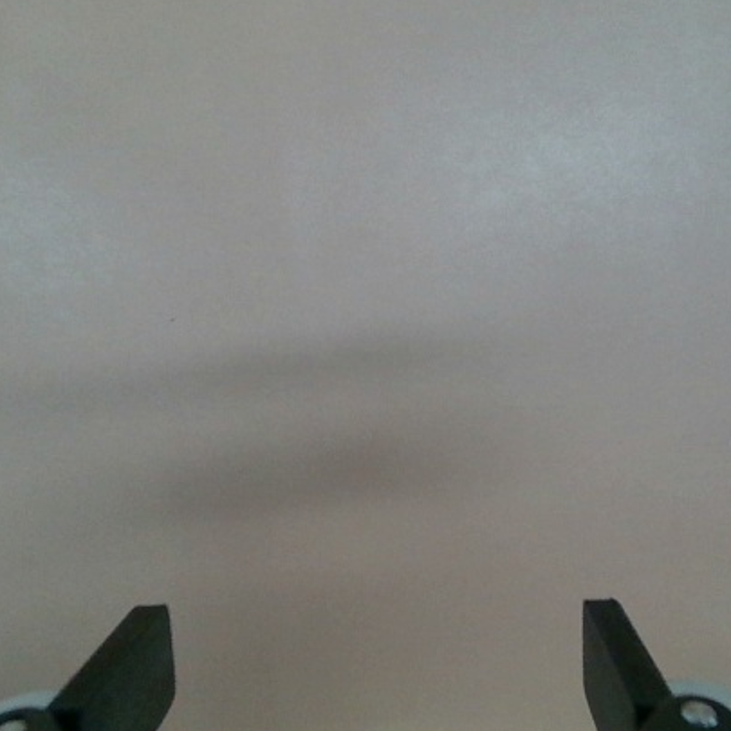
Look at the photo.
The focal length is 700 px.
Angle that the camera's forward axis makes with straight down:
13 degrees
